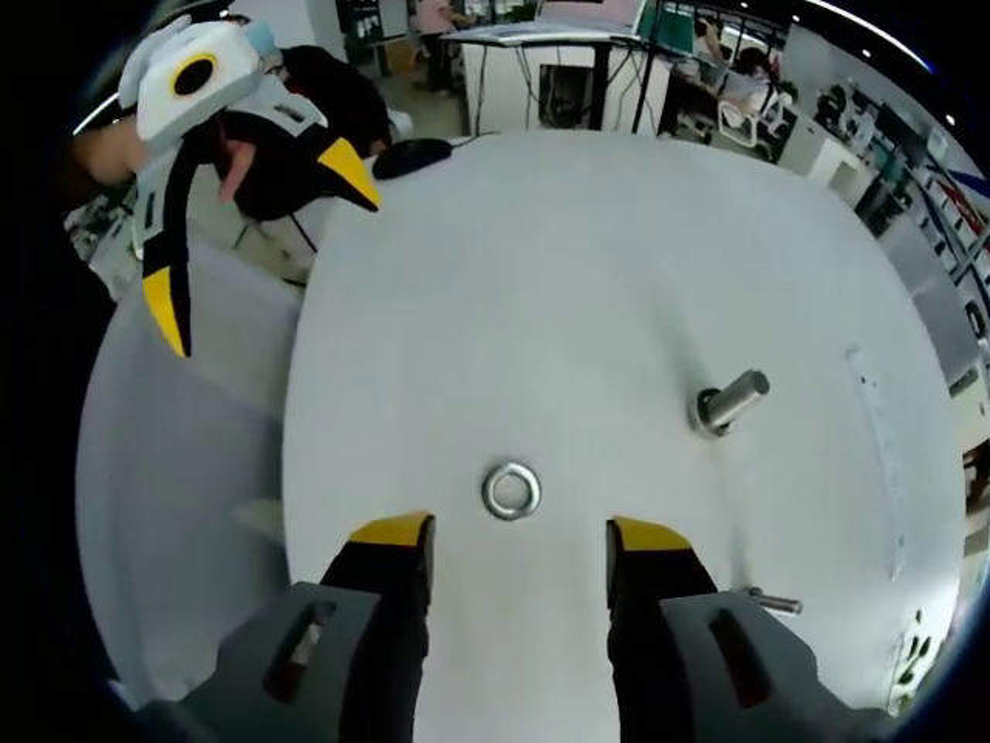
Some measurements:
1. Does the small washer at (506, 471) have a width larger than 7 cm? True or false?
False.
